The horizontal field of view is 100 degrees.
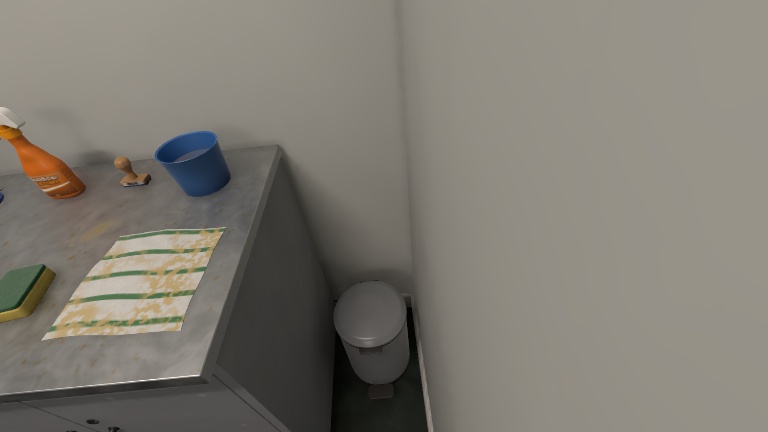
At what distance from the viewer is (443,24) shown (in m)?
0.274

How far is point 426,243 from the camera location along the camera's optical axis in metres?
0.624

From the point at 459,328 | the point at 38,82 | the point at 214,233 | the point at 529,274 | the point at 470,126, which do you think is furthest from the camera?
the point at 38,82

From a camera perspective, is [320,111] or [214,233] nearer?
[214,233]

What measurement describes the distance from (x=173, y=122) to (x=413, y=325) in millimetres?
1158

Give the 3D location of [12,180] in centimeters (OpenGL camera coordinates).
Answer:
(-102.0, 9.7, -89.4)

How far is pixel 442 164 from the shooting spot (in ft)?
1.156

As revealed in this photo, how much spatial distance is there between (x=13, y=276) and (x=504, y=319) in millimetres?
833

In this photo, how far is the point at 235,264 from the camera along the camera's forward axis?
59.7 cm

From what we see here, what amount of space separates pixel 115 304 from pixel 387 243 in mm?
812

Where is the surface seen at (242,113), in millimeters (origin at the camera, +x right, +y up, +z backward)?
(-365, 264, -839)

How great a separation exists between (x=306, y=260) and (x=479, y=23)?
39.08 inches

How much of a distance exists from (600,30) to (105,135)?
44.05 inches

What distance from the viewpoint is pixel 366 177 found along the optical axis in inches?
39.41

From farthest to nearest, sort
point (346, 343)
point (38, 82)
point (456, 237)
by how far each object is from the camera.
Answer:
point (346, 343), point (38, 82), point (456, 237)

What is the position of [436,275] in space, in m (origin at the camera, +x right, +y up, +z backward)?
(0.083, -0.094, -0.517)

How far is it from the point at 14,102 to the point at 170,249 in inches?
23.75

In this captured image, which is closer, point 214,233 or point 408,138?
point 214,233

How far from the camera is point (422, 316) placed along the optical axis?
0.995 m

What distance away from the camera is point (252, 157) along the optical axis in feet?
2.830

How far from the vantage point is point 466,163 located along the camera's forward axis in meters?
0.247

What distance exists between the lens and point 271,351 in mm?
728

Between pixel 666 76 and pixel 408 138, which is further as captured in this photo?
pixel 408 138
